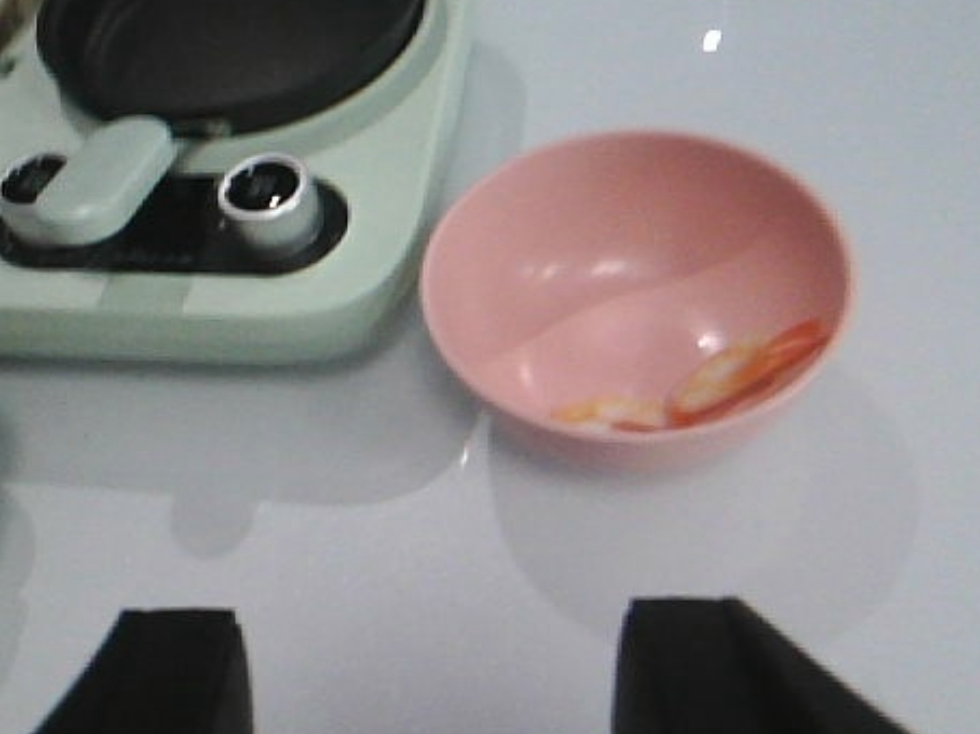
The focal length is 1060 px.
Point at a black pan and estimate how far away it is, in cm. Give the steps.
Position in the image: (223, 16)
Endpoints: (39, 17), (419, 17)
Size in the image = 419 - 39 = 380 px
Physical size ≈ 16.2 cm
Distance from the camera = focal length × physical size / size in the image = 1060 × 16.2 / 380 = 45.2 cm
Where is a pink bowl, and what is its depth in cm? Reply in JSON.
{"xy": [616, 255], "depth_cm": 38.8}
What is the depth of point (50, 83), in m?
0.45
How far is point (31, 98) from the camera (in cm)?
44.2
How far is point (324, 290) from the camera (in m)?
0.35
